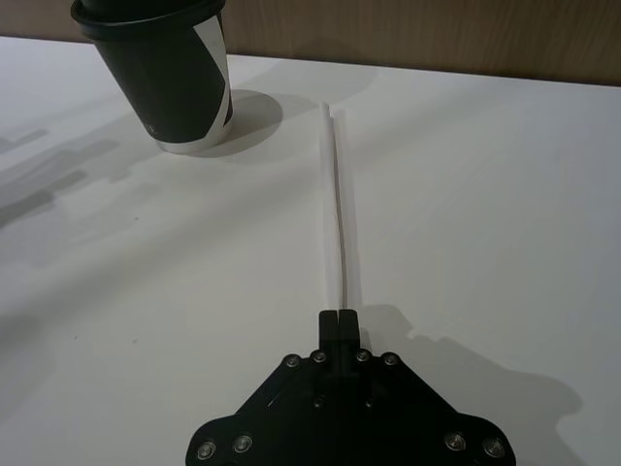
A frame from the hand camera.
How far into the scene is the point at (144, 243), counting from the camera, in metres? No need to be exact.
Maybe 0.23 m.

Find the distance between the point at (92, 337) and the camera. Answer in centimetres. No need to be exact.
19 cm from the camera.

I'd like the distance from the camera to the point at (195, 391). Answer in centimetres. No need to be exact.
Maybe 17 cm.

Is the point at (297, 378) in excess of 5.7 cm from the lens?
yes

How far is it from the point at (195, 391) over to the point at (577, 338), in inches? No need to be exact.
Just about 7 in.

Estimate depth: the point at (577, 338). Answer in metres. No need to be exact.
I'd say 0.17 m.

